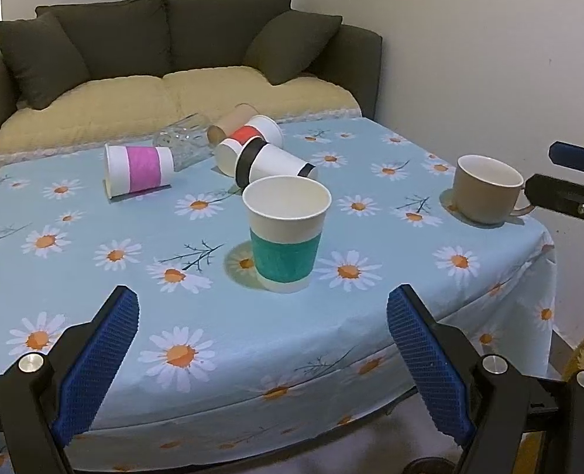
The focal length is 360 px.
1. between the surface at x=198, y=168 and the surface at x=284, y=19 which is further from camera
Ranking the surface at x=198, y=168 and the surface at x=284, y=19 by depth, the farther comes out as the surface at x=284, y=19.
2. Answer this for the image: the surface at x=188, y=33 closer to the camera than the surface at x=218, y=214? (Y/N)
N.
3. What distance is the surface at x=89, y=263 from the camera at? Round it.
Seen from the camera, the surface at x=89, y=263 lies at a depth of 34 centimetres.
4. Which one is more in the foreground, the surface at x=435, y=58 or the surface at x=144, y=74?
Of the surface at x=435, y=58 and the surface at x=144, y=74, the shallower in depth is the surface at x=435, y=58.
5. How much is the distance from the surface at x=198, y=168 to the surface at x=218, y=214? Round it.
The 3D distance between the surface at x=198, y=168 and the surface at x=218, y=214 comes to 13 centimetres.
6. The surface at x=435, y=58 to the surface at x=144, y=74, how far? Round it.
In the real scene, the surface at x=435, y=58 and the surface at x=144, y=74 are separated by 105 centimetres, point to point.
